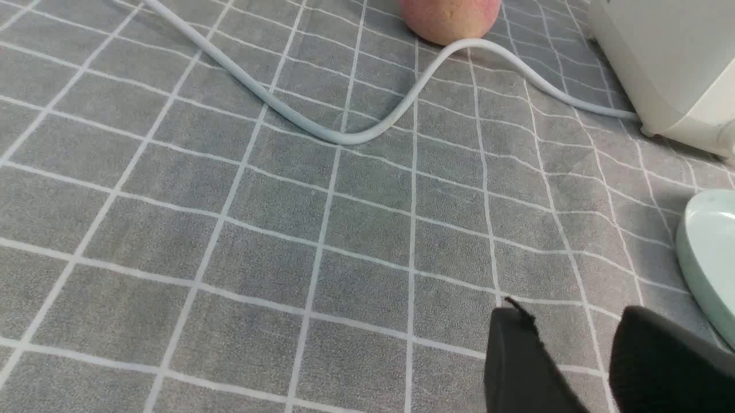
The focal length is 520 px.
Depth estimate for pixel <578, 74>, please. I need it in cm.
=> That's 48.3cm.
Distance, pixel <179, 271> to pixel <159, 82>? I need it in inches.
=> My estimate is 4.7in.
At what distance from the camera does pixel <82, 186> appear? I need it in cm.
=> Roughly 21.5cm.
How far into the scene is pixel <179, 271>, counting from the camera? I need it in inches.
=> Pixel <179, 271> sits about 8.2in away.
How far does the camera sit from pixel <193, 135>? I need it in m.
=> Roughly 0.259m from the viewpoint.
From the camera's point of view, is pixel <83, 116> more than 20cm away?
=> Yep
